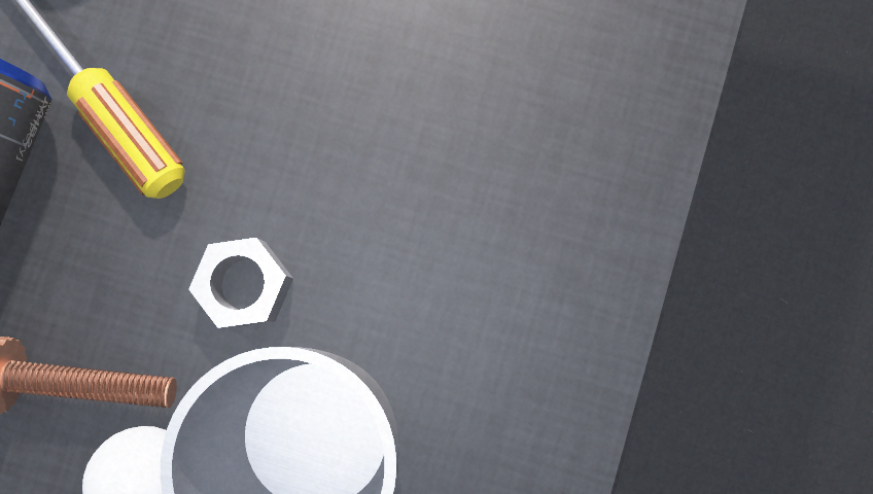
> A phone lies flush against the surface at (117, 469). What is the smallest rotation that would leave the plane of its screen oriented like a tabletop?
23 degrees
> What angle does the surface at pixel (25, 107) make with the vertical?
8 degrees
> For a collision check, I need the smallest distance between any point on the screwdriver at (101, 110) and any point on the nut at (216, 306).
2.9 centimeters
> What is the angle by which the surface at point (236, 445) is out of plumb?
6 degrees
